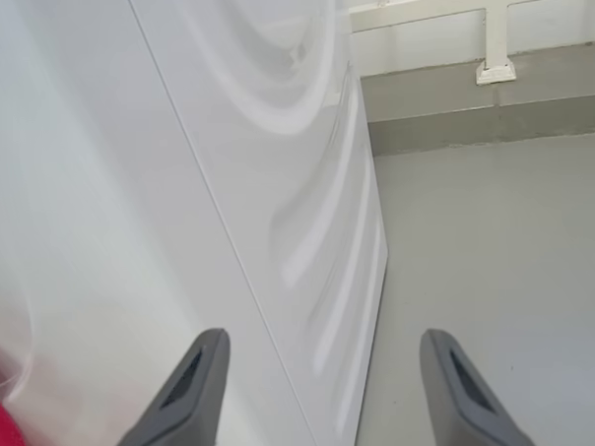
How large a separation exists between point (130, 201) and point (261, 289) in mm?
125

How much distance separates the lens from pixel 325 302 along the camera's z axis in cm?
43.7

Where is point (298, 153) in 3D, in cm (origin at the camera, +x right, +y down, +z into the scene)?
(0.1, -5.3, 39.3)

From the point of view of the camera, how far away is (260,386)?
29.2 cm

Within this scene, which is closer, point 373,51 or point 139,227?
point 139,227

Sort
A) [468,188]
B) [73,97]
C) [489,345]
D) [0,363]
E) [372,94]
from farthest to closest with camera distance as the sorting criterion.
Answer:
[372,94] > [468,188] > [489,345] > [0,363] > [73,97]

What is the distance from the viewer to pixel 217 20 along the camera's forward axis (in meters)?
0.278

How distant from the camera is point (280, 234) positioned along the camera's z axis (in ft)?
1.125

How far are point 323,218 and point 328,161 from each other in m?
0.058

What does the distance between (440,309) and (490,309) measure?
0.216 feet

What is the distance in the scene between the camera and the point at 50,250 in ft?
0.737

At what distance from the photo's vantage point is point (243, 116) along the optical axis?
301 mm

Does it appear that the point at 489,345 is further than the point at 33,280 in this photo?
Yes

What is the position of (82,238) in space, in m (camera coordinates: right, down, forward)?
(-0.094, 0.007, 0.215)

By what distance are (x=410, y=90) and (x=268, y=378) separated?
0.977 m

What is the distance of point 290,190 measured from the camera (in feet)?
1.211

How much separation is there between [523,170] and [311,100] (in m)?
0.638

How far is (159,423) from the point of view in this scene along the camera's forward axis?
0.076 meters

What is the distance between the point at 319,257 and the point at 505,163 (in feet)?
2.185

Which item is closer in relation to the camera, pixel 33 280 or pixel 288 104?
pixel 33 280

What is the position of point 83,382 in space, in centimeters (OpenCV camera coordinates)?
(-13.5, 10.0, 29.4)

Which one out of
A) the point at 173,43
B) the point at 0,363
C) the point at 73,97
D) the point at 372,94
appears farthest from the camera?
the point at 372,94

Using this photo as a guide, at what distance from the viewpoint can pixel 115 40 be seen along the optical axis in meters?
0.199
